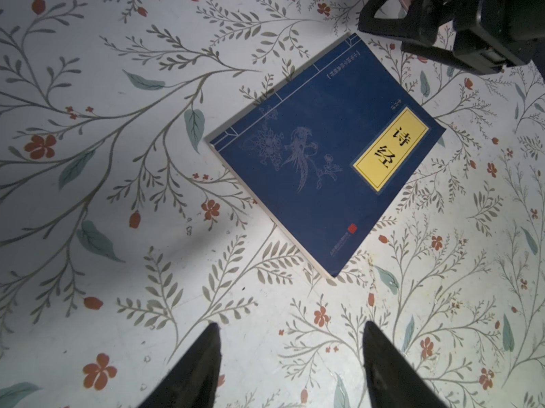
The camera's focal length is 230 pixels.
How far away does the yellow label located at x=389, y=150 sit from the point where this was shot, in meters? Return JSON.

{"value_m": 0.203}

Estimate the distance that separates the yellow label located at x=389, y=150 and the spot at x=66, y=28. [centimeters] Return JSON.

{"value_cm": 26.0}

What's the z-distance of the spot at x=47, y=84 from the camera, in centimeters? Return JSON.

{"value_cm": 16.1}

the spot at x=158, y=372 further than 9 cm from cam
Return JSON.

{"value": true}

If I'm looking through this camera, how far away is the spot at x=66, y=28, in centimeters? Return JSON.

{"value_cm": 17.0}

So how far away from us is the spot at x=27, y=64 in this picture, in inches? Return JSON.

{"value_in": 6.3}

